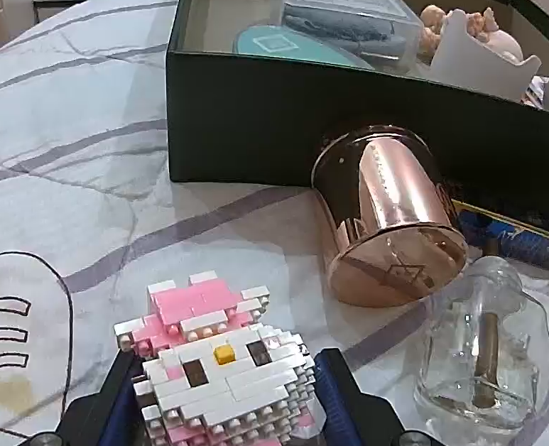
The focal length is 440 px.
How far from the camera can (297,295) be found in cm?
13.9

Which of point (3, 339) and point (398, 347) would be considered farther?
point (398, 347)

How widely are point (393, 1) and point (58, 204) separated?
237 millimetres

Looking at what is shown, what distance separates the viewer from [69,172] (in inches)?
6.12

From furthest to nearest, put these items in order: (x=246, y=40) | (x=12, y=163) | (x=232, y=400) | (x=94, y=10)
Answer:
(x=94, y=10) → (x=246, y=40) → (x=12, y=163) → (x=232, y=400)

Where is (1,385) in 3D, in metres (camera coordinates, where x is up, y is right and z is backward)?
(-0.046, -0.076, -0.100)

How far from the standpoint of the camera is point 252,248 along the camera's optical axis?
0.485 ft

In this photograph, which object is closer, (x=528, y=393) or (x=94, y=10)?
(x=528, y=393)

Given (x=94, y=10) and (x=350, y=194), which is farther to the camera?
(x=94, y=10)

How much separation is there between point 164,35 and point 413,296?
0.671 ft

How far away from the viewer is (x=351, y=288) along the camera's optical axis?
0.134 m

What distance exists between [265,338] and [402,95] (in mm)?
93

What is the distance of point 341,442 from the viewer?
0.288 feet

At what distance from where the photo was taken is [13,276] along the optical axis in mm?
122

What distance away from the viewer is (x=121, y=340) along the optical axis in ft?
0.353

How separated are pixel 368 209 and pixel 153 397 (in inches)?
3.04

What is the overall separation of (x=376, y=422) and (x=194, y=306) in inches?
2.18

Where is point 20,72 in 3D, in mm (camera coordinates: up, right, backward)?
(84, -134, -197)

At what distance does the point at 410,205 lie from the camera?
12.2 centimetres

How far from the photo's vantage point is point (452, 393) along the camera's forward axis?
0.383ft

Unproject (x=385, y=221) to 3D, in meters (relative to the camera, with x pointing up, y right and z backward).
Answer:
(0.001, 0.031, -0.119)

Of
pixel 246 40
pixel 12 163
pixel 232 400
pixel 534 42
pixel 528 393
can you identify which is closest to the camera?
pixel 232 400
